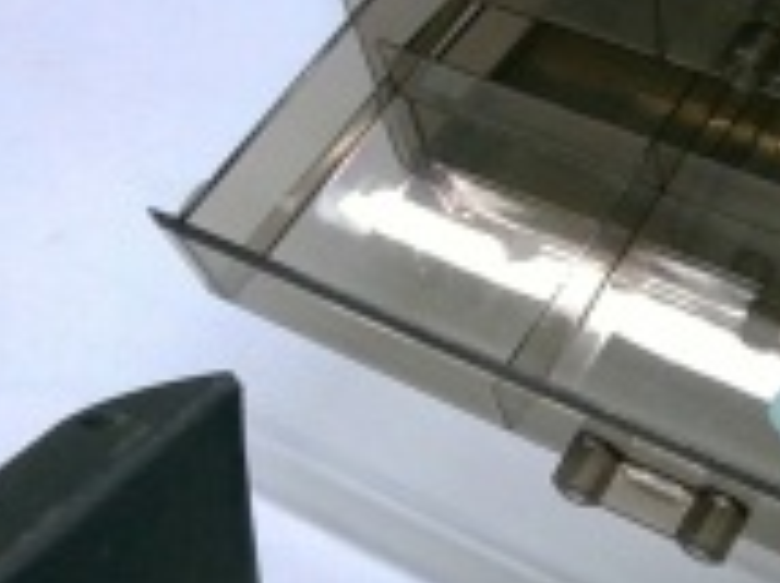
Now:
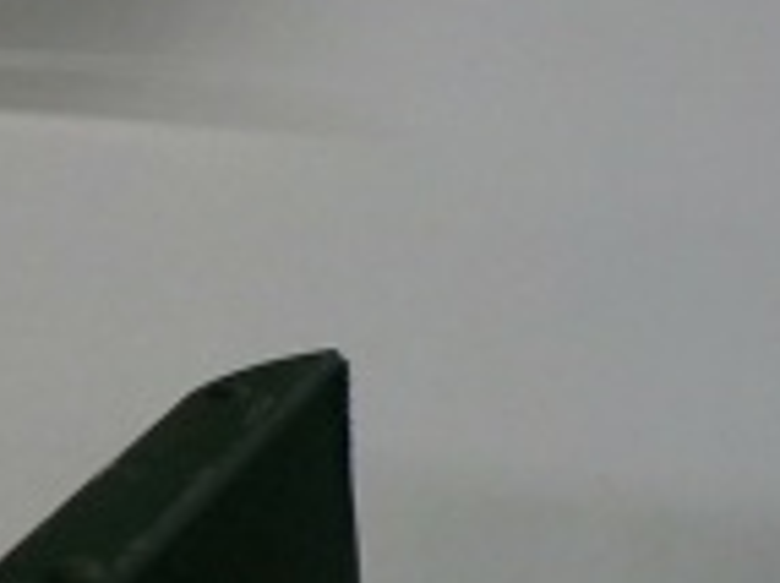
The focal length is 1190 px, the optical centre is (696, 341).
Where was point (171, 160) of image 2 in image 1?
out of view
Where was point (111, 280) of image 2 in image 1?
out of view
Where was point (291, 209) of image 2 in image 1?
out of view
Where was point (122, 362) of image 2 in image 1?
out of view
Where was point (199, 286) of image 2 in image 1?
out of view
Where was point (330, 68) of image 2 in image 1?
out of view
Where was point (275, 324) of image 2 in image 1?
out of view
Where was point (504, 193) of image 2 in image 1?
out of view
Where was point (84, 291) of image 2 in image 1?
out of view
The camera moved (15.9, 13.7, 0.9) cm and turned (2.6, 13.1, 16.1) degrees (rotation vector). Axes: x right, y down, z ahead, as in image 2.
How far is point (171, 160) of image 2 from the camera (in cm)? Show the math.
Same point in image 1: out of view, so can't triangulate
Estimated depth ~ 20.6 cm
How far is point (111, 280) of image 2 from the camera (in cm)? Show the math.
Same point in image 1: out of view, so can't triangulate
Estimated depth ~ 19.0 cm
